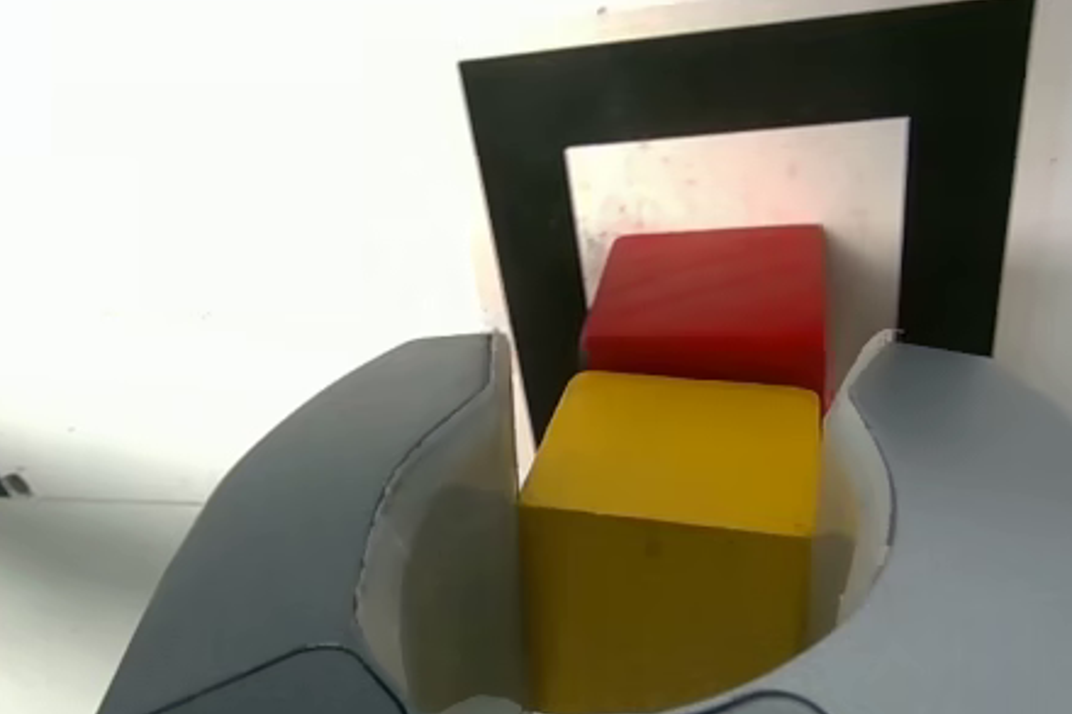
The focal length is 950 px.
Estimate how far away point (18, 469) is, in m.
0.28
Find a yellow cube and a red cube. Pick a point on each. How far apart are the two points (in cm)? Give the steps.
Yellow cube: pixel (612, 617), depth ≈ 12.7 cm
Red cube: pixel (710, 305), depth ≈ 15.8 cm
Difference across the image ≈ 5.0 cm
Depth difference = 15.8 − 12.7 = 3.1 cm
Distance = √(difference across the image² + depth difference²) = √(5.0² + 3.1²) = 5.9 cm
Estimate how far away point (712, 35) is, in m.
0.16
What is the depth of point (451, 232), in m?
0.20
